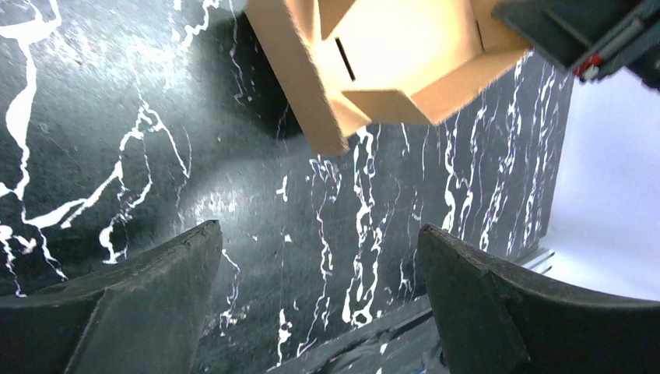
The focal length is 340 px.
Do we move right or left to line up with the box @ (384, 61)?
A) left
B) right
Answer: B)
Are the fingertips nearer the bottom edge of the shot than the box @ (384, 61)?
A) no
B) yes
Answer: B)
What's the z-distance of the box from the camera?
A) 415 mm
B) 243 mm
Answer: B)
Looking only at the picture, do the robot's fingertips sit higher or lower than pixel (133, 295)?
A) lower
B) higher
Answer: B)
